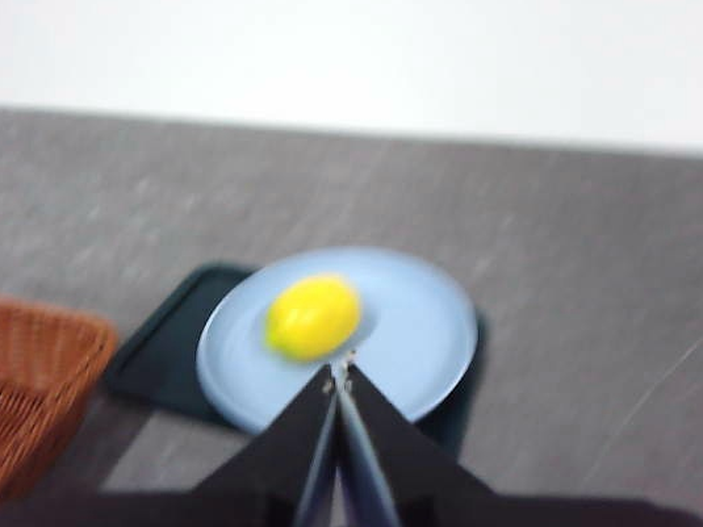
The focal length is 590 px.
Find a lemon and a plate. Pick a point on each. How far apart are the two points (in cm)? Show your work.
Lemon: pixel (312, 317), depth ≈ 41.1 cm
Plate: pixel (421, 333), depth ≈ 45.1 cm
Gap in the image plane ≈ 8.3 cm
Depth gap = 45.1 − 41.1 = 4.0 cm
Distance = √(gap in the image plane² + depth gap²) = √(8.3² + 4.0²) = 9.2 cm
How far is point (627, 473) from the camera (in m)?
0.360
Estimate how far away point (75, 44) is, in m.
0.854
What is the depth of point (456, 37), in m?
0.703
